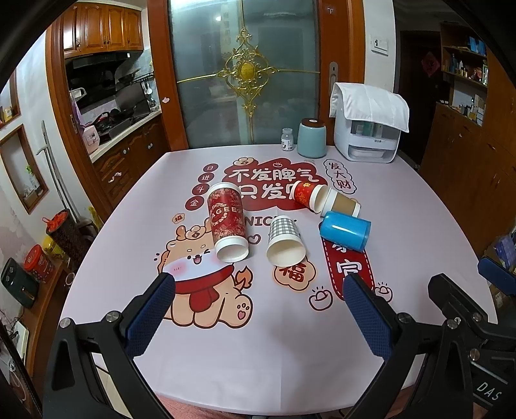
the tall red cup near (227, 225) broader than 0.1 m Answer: no
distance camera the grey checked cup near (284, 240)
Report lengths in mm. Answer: 339 mm
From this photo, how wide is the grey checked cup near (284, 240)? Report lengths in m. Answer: 0.063 m
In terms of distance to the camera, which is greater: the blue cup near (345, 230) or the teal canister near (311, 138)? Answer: the teal canister
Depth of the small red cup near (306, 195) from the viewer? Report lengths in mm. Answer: 462 mm
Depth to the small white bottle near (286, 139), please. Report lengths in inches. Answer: 28.5 in
